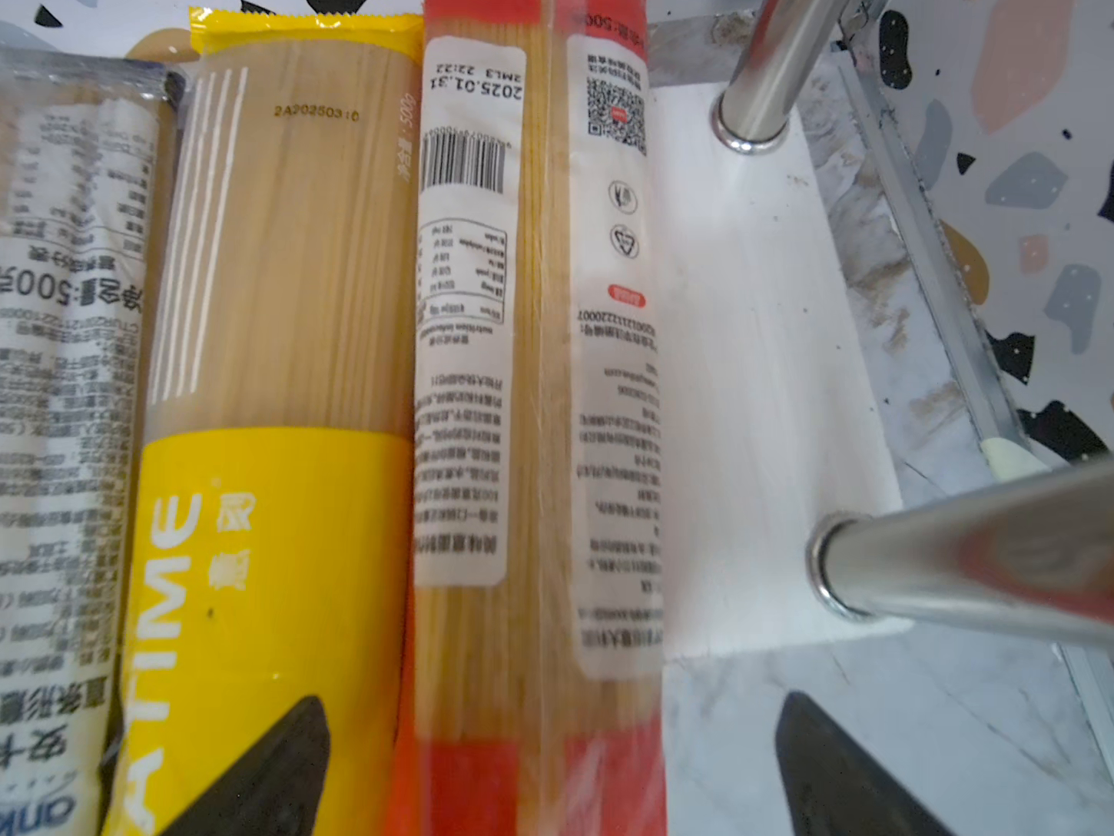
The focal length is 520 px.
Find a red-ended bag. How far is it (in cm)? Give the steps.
Location: (529, 370)
Edge pixels: (416, 431), (661, 431)
Span in pixels = 661 - 416 = 245 px
True span: about 6.6 cm
Distance from the camera = focal length * true span / span in pixels = 520 * 6.6 / 245 = 14.0 cm
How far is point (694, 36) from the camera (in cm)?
31.0
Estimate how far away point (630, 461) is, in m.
0.137
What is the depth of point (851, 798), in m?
0.072
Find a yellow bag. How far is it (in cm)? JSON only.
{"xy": [291, 290], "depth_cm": 14.7}
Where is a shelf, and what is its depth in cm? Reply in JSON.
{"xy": [747, 370], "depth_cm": 17.7}
